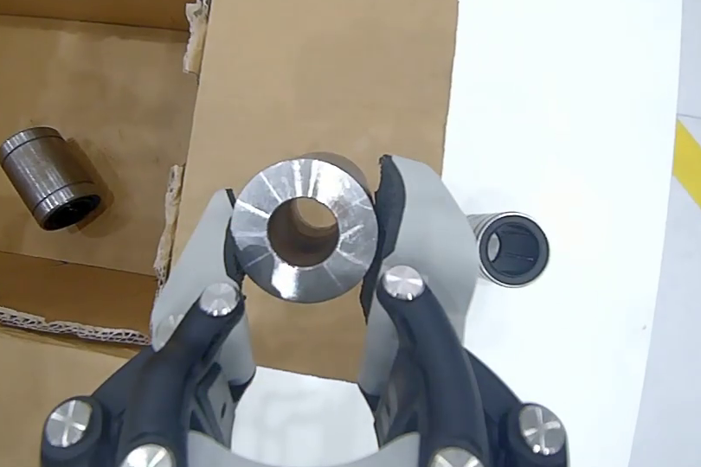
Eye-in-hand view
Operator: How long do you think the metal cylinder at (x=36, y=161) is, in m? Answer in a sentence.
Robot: It comes to about 0.083 metres.
